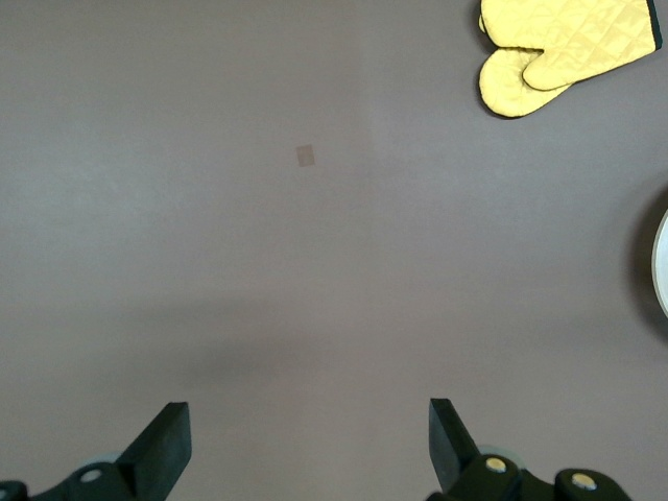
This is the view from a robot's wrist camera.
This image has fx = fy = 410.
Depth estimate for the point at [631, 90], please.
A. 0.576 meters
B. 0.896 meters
A
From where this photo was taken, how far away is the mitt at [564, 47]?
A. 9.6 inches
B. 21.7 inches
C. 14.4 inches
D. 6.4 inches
B
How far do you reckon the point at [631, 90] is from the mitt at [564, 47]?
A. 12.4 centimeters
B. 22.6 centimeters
A
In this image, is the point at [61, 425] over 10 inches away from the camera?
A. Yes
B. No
A
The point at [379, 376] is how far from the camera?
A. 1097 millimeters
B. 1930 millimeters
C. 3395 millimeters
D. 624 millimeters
D
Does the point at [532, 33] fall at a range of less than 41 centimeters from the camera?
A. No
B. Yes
A
